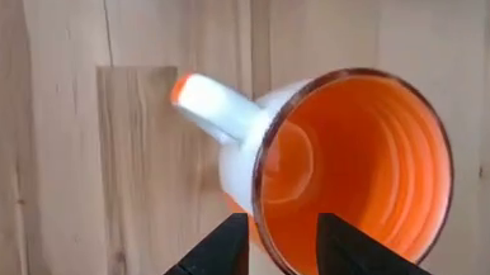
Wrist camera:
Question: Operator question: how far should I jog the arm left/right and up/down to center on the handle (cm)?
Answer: 2.7cm left; 2.4cm up.

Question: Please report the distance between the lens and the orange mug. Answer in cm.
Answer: About 23.8cm.

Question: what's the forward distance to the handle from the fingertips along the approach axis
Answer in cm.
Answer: About 5.8cm.

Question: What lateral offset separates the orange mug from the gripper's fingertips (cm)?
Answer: 1.9cm right.

